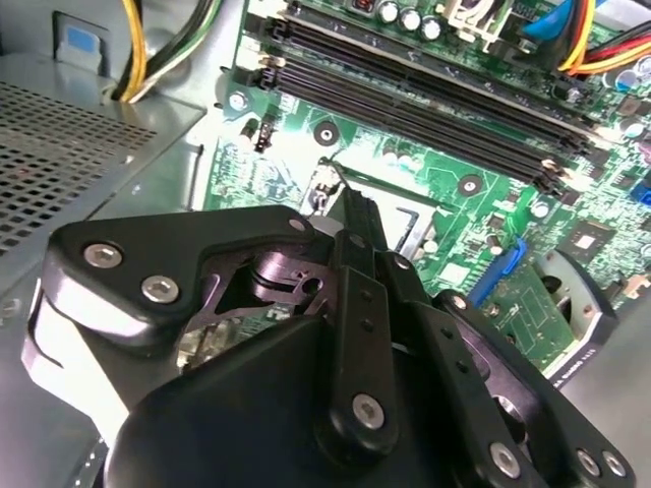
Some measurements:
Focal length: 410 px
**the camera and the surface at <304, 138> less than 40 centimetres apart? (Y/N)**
Y

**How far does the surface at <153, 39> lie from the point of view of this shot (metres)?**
I'd estimate 0.181 metres.

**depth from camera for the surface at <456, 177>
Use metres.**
Depth: 0.198 metres.

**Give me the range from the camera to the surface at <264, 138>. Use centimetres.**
It's roughly 18.8 centimetres from the lens.

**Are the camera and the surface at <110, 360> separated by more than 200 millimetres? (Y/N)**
N

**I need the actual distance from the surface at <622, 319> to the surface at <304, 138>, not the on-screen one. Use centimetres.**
It comes to 21.0 centimetres.

